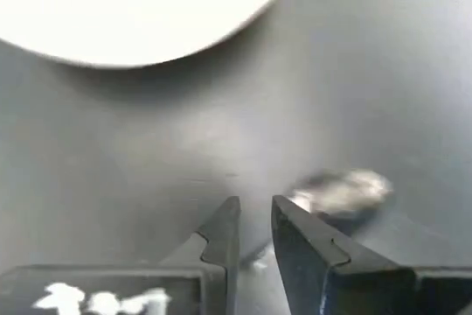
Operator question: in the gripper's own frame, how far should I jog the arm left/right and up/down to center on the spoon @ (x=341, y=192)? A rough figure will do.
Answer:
67 mm to the right; 33 mm down.
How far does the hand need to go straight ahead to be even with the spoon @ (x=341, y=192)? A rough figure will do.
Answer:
76 mm.
